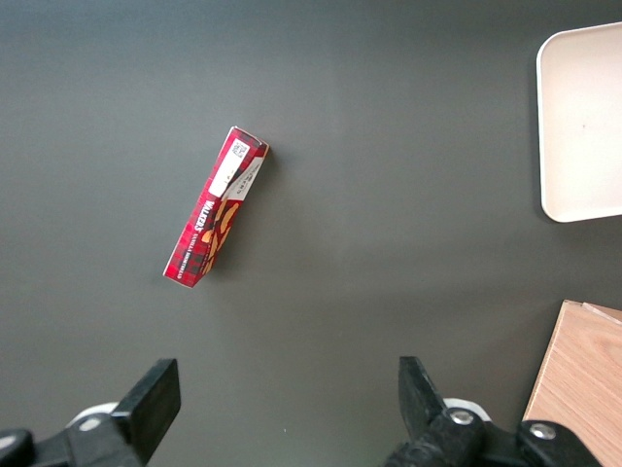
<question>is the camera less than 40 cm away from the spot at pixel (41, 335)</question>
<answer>no</answer>
